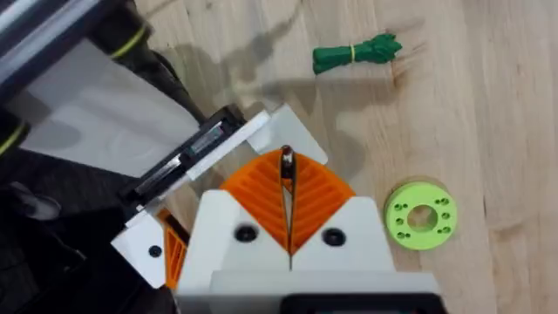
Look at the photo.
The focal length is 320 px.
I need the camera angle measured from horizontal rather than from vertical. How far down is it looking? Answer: 77 deg
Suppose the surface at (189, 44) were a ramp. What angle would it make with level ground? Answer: 0 deg
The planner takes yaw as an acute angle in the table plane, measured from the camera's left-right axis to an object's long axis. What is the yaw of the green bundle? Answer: 9 deg
